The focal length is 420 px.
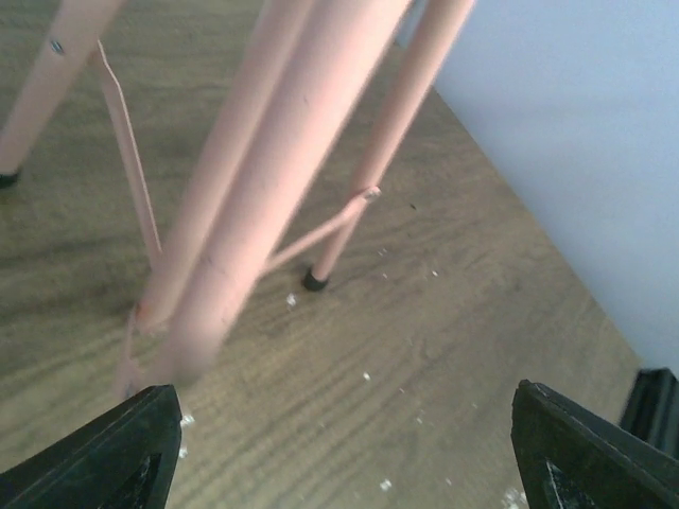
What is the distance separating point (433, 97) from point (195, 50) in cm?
38.4

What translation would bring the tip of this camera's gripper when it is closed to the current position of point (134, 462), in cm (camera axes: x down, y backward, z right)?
(0.2, 2.1, -3.8)

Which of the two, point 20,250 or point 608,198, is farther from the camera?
point 608,198

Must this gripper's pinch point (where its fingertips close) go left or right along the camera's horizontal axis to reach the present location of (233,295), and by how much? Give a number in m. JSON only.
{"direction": "left", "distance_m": 0.025}

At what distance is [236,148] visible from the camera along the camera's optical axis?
5.53 inches

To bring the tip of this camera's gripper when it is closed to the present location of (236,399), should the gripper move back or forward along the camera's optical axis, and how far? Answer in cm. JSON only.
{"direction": "forward", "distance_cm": 17.5}

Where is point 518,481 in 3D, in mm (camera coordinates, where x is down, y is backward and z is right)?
(197, -363, 154)

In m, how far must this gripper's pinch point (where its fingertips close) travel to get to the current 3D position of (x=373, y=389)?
0.247

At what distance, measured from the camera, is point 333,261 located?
1.047 ft

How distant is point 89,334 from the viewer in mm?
244

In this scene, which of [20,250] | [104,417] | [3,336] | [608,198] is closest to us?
[104,417]

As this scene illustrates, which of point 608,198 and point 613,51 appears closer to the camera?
point 613,51

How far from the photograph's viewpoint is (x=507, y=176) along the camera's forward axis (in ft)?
2.264

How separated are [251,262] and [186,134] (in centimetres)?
31.3

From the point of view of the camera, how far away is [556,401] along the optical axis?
80mm

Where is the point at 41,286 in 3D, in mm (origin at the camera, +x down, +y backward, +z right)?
(17, -243, -178)

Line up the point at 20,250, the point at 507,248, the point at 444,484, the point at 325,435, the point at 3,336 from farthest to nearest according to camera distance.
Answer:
the point at 507,248
the point at 444,484
the point at 325,435
the point at 20,250
the point at 3,336

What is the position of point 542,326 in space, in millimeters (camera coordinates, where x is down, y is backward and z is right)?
(83, -503, 242)

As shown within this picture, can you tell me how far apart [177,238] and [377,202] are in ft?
0.968

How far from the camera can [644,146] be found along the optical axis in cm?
55.6

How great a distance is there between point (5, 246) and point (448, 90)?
67.3 cm

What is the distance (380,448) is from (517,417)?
0.242 meters

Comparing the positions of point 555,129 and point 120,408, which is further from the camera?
point 555,129

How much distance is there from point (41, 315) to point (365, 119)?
1.333 ft

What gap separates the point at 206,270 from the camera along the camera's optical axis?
0.299 ft

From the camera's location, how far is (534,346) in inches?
18.66

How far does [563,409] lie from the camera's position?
7.6 cm
